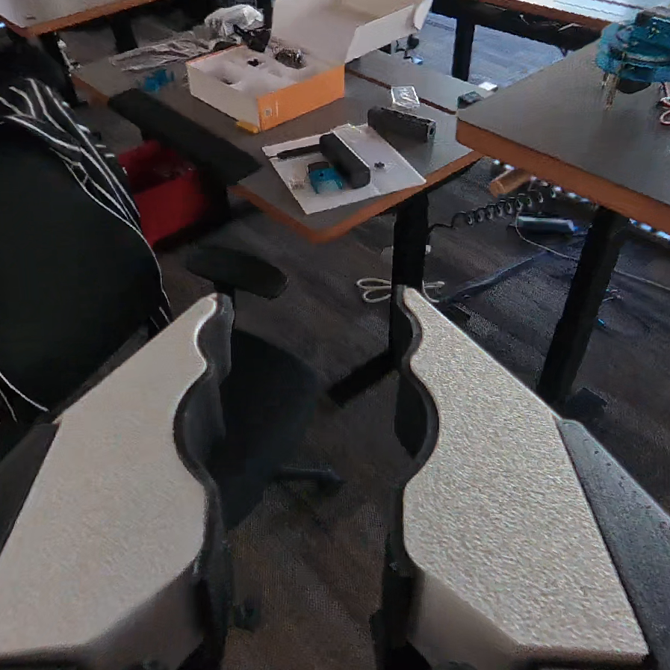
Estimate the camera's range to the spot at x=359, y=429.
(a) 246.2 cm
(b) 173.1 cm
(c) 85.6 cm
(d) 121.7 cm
b
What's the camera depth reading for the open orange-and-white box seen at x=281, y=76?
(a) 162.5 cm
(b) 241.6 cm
a
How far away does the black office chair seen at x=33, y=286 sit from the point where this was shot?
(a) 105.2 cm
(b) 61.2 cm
a
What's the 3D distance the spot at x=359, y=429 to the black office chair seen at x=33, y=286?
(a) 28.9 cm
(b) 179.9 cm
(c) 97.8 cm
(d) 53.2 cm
c
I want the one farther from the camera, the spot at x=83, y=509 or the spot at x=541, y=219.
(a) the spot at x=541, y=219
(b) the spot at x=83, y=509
a
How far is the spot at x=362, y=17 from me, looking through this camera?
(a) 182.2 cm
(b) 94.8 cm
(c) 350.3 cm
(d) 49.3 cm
a
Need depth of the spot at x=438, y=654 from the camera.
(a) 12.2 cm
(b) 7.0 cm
b
